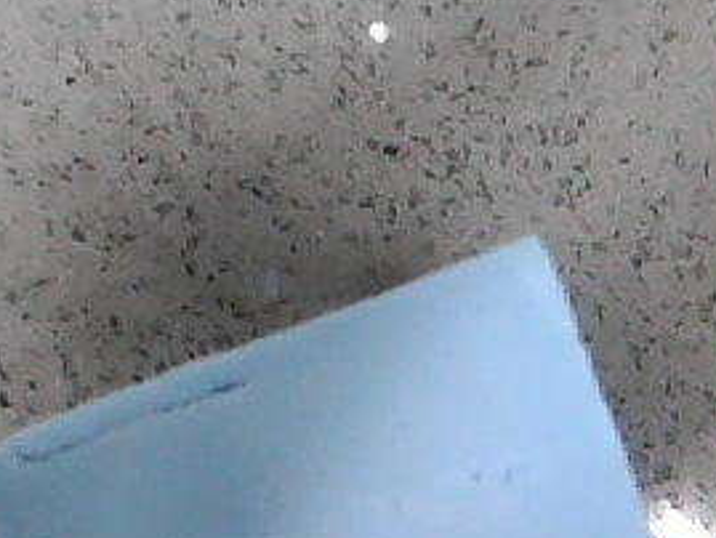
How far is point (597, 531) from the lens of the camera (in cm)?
12.1

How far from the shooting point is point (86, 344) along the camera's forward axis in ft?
0.803

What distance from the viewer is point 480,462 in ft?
0.399

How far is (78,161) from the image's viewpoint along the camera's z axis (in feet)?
0.818

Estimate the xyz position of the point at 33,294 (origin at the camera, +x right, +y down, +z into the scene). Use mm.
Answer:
(-60, 5, 246)

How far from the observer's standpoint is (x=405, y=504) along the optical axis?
0.121m

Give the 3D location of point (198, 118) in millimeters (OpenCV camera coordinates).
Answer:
(-30, -29, 250)

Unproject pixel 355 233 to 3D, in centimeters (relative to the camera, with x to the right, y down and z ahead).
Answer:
(0.0, -0.7, 24.6)

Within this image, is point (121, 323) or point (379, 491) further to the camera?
point (121, 323)

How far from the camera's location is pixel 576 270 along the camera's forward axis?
0.243 m

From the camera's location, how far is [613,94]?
24.7 centimetres

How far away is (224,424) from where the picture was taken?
12.3 cm

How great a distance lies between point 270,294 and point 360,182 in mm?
27

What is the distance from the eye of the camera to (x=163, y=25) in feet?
0.827

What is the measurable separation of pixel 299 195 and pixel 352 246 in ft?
0.046

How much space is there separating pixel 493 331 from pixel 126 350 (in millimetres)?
134

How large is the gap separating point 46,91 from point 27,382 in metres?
0.055

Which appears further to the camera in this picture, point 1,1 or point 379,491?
point 1,1

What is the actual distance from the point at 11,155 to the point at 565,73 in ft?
0.347

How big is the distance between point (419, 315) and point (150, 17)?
0.146m
